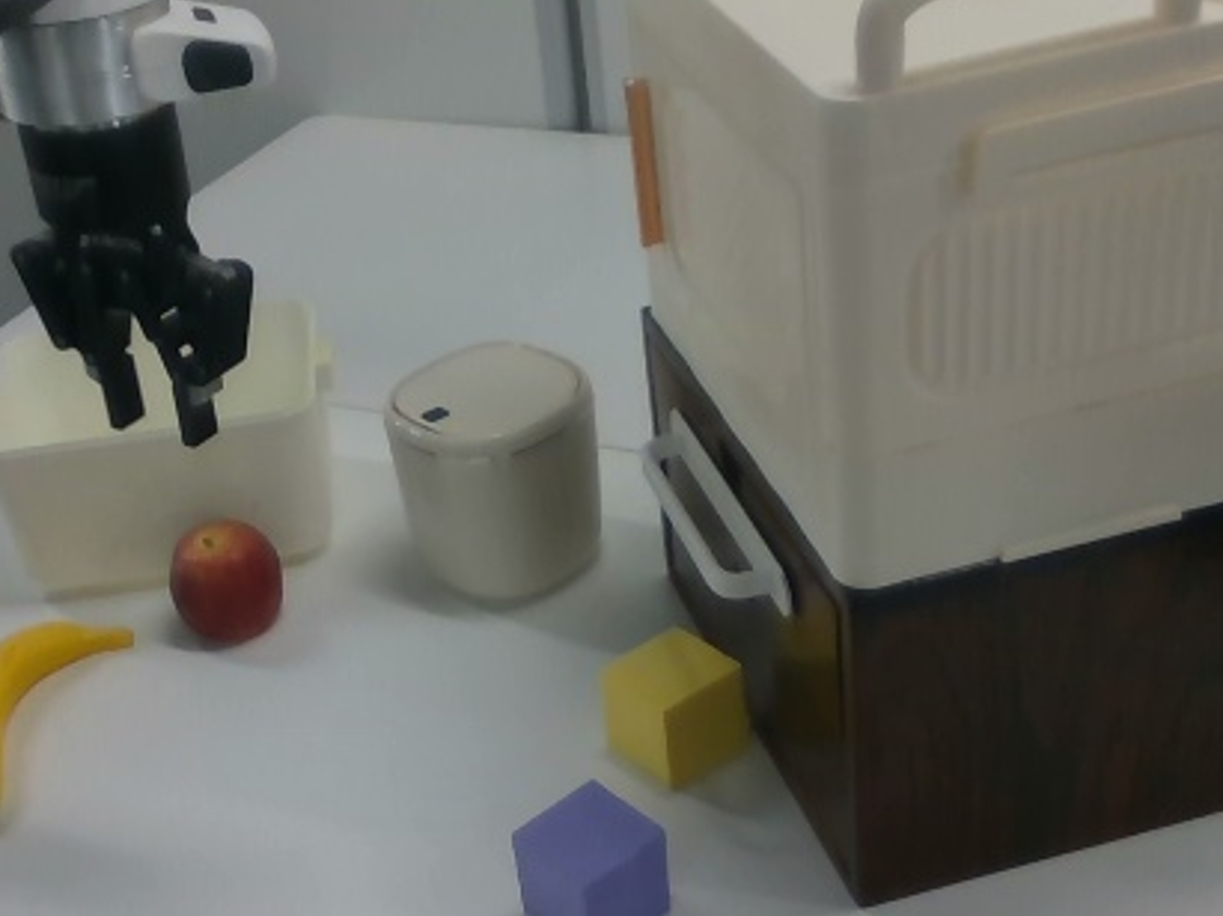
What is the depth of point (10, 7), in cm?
74.6
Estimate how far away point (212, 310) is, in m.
0.875
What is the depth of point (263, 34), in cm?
84.6
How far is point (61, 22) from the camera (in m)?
0.801
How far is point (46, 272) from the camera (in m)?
0.926
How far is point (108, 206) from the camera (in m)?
0.853
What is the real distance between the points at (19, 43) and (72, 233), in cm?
9.4
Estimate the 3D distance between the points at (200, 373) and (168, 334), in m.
0.025
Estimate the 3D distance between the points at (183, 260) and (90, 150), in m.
0.070
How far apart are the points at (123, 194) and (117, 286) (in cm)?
6.4
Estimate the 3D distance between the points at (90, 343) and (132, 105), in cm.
14.9
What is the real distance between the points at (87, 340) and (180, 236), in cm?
9.1
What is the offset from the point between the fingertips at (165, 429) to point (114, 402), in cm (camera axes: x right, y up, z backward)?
-2.6, 1.4, 0.5
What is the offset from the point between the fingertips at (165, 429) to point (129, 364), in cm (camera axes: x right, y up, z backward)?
-1.9, 3.5, 0.1
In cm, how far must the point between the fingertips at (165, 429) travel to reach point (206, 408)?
4.2
